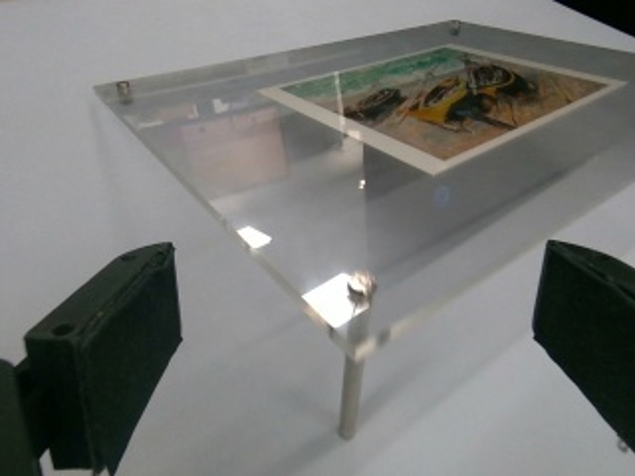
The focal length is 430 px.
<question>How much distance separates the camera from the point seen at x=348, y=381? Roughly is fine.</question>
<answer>Roughly 14 cm.</answer>
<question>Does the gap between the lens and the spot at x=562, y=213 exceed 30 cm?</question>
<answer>No.</answer>
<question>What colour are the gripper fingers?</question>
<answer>They are black.</answer>
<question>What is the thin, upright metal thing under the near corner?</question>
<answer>A support leg.</answer>
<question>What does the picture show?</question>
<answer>A clear acrylic panel on a metal post, holding a picture of boats, with two dark gripper fingers at the sides of the view.</answer>
